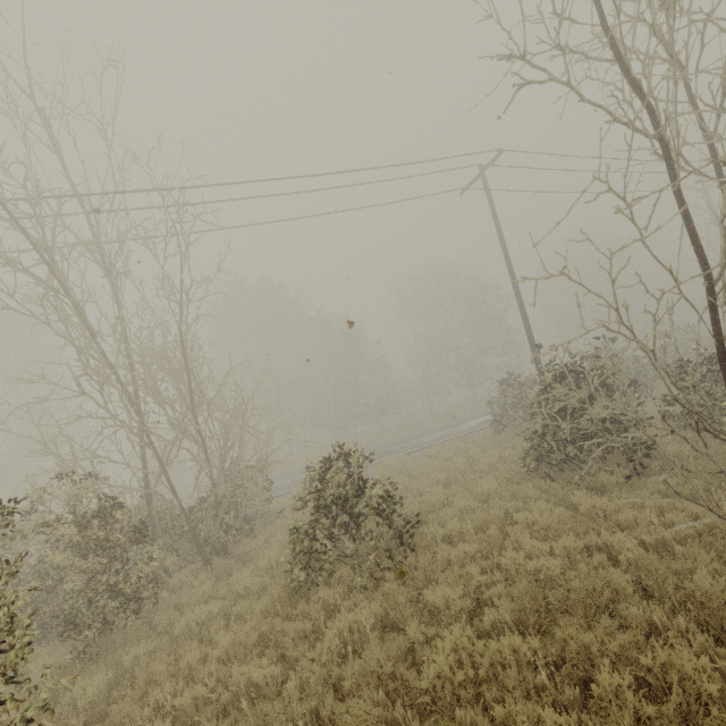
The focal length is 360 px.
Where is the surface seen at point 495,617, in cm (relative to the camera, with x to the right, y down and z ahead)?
(194, 373, 532)

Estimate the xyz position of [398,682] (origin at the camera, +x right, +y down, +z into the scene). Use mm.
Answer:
(451, 4031, 4582)

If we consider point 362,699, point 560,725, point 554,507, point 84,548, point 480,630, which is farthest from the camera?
point 554,507

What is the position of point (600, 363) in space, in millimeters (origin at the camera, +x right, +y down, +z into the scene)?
(6992, 17, 10680)

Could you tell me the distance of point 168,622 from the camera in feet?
25.2

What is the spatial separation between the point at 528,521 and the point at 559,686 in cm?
421

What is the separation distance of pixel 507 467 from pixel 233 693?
9958mm

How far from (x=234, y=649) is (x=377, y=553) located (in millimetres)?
3523

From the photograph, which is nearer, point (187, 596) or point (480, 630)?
point (480, 630)

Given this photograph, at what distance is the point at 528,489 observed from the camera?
9727 millimetres

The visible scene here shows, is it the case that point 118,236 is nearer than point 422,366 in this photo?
Yes

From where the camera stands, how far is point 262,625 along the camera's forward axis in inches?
264

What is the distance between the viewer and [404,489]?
1362 centimetres

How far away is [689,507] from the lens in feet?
22.7

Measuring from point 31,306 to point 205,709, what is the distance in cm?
3228

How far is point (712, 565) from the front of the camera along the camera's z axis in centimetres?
485

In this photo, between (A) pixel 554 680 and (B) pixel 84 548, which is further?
(B) pixel 84 548

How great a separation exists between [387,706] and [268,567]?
5.68 m

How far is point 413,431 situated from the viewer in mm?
30203

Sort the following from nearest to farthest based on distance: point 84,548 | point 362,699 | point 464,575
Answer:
point 362,699 → point 464,575 → point 84,548

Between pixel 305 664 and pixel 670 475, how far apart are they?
827 centimetres
